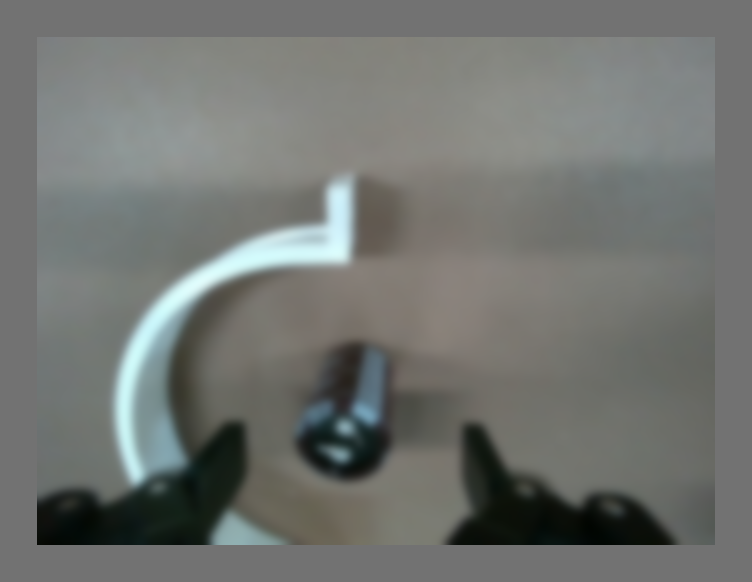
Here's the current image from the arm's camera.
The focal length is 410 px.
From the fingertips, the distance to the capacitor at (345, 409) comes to 2 inches.
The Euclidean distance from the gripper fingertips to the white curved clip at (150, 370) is 3 inches.
